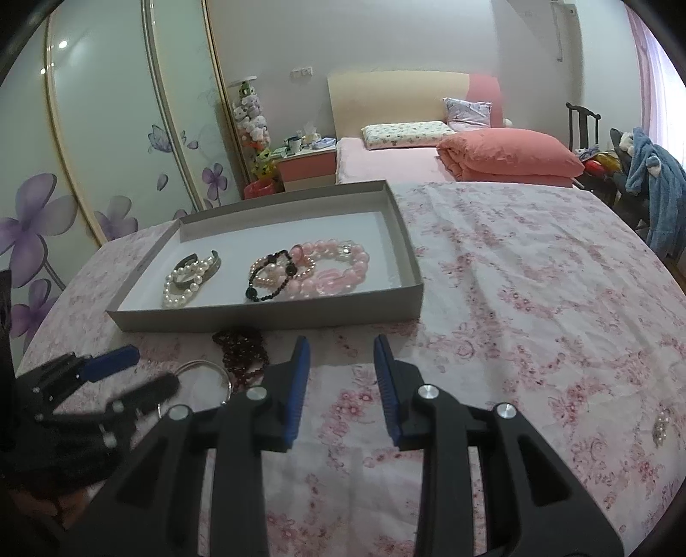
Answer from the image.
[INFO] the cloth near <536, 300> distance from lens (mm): 184
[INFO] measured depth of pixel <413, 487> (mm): 105
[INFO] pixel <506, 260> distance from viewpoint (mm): 228
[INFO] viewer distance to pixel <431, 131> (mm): 1558
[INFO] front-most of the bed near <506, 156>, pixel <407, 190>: pixel <407, 190>
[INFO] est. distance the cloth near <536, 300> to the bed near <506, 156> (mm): 1051
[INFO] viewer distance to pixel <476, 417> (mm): 70
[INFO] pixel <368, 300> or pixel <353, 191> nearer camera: pixel <368, 300>
